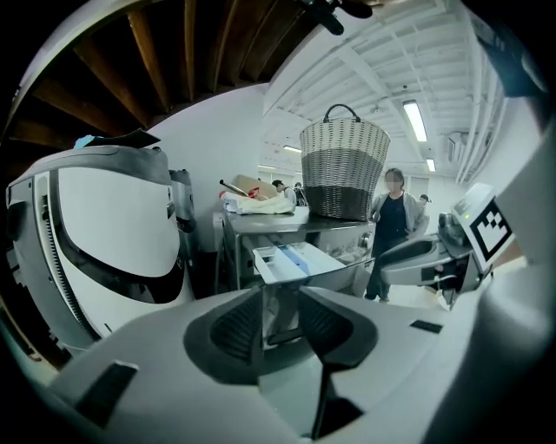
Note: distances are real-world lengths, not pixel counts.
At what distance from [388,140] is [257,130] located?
5.427ft

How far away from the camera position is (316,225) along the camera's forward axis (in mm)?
374

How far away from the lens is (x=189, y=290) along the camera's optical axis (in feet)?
1.712

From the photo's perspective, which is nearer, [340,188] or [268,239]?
[268,239]

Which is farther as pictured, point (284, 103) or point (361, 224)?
point (284, 103)

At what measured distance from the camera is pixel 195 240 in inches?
44.58

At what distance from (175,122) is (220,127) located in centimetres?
53.2

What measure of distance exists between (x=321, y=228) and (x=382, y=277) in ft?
0.669

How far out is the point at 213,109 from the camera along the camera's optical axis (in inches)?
46.39

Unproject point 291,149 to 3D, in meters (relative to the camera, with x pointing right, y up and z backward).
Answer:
(0.392, 2.225, -3.707)

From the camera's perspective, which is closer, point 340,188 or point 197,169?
point 340,188

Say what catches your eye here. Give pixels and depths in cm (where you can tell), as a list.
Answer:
- person [391, 221]
- large white machine [113, 226]
- woven basket [345, 168]: 46.6 cm

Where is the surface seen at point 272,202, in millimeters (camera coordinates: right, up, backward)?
(-27, 83, -557)

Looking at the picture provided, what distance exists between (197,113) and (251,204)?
61.35 inches

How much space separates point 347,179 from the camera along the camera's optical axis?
47.7 centimetres

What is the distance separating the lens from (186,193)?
0.943m

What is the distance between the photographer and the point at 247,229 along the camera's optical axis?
0.936 feet

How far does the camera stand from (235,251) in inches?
10.22
